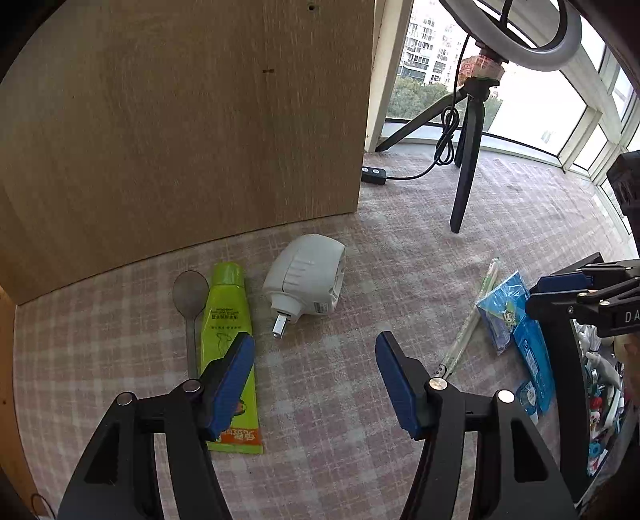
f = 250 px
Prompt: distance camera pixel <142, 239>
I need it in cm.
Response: roughly 19.7 cm

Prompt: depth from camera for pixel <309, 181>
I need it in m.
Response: roughly 0.216 m

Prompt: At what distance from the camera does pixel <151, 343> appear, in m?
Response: roughly 0.178 m

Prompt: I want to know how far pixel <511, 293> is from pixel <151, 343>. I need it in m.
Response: roughly 0.371 m

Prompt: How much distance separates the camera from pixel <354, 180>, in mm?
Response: roughly 229 mm

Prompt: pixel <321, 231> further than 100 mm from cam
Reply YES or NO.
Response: YES

